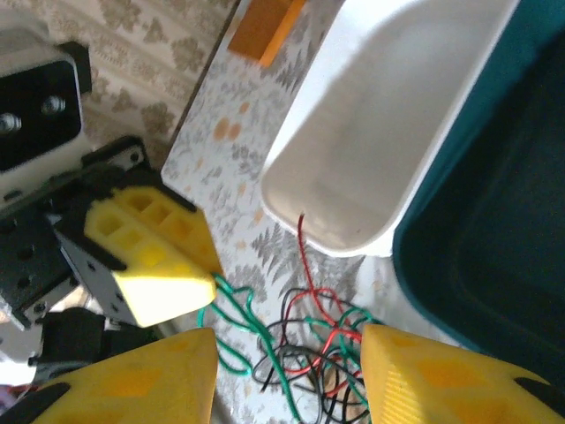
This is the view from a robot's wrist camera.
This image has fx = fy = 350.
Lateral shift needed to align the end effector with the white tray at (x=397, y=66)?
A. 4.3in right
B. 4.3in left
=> A
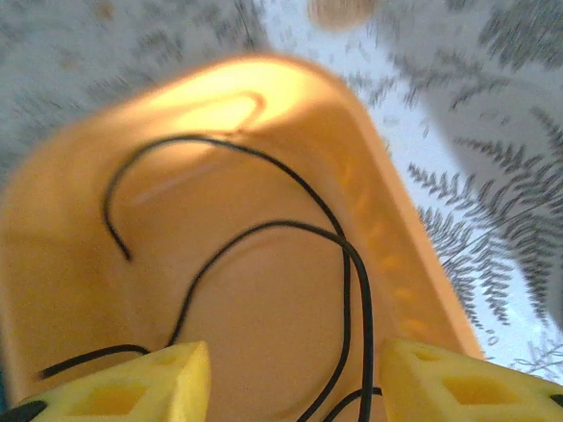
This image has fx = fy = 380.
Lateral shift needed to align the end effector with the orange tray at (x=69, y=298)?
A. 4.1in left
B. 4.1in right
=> A
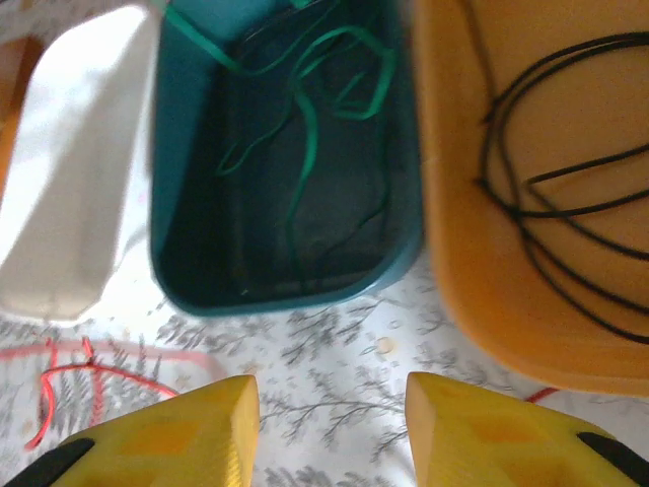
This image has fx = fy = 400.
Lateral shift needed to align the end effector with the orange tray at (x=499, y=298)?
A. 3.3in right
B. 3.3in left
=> A
